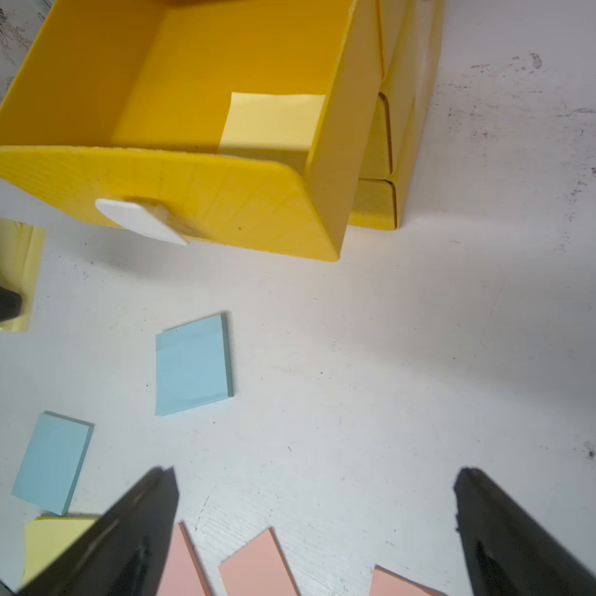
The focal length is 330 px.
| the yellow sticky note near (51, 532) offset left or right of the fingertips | 244 mm left. |
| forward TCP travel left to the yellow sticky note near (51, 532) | 125 mm. |
